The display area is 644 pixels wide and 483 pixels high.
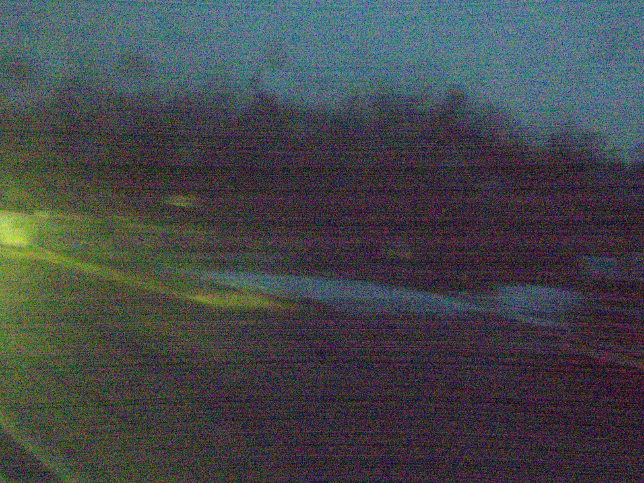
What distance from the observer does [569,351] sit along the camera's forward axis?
16.0 ft

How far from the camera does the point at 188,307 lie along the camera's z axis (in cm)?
718

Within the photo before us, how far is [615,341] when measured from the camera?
4522 mm

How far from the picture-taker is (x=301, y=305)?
7877 millimetres

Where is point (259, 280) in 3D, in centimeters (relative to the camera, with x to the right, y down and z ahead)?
(-164, 99, 1063)

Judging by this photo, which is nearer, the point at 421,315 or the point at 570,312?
the point at 570,312

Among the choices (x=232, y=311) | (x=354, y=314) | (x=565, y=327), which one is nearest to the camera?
(x=565, y=327)

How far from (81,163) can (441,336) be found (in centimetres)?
965

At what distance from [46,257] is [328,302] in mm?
7503

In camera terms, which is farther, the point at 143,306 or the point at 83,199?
the point at 83,199

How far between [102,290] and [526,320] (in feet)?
30.3

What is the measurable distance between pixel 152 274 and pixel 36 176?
41.3m

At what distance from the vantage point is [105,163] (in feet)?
35.0

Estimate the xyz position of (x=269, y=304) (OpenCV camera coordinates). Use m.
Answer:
(-1.00, 1.16, 7.60)

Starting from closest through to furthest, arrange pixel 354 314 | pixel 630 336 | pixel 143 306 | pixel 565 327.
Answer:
pixel 630 336 < pixel 565 327 < pixel 143 306 < pixel 354 314

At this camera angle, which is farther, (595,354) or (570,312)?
(570,312)

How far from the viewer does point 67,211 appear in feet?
34.4

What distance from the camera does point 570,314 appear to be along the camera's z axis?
506 centimetres

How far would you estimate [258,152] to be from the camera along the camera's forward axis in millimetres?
14209

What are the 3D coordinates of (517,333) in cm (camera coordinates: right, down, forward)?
(388, 175, 765)

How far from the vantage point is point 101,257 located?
11.3m

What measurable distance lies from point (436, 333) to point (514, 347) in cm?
131

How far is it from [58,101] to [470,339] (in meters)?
10.2
